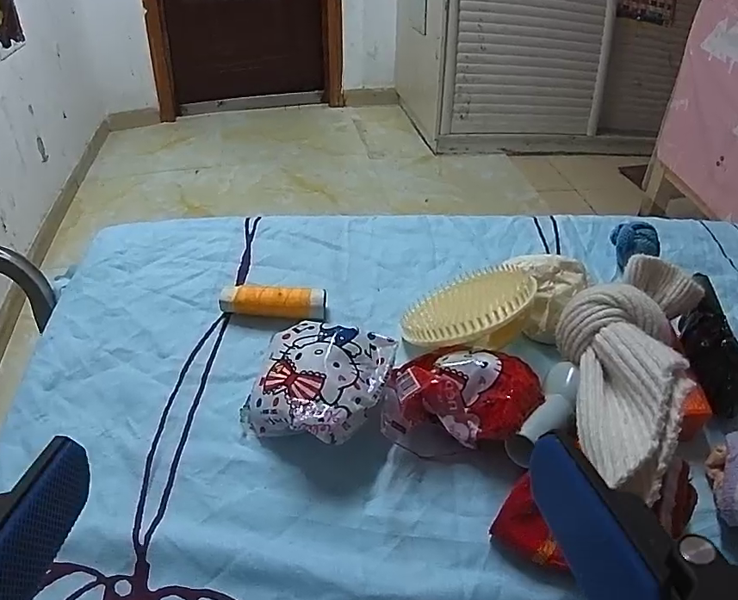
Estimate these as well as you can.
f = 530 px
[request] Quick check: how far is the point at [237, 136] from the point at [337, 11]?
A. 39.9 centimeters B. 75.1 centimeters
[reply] B. 75.1 centimeters
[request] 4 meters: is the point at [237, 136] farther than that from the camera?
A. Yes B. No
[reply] B. No
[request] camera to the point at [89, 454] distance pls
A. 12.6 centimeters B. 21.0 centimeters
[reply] B. 21.0 centimeters
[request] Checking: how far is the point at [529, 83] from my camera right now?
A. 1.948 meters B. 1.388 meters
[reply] A. 1.948 meters
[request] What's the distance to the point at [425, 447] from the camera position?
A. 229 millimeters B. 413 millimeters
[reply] A. 229 millimeters
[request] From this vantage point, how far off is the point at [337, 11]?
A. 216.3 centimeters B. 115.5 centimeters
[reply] A. 216.3 centimeters
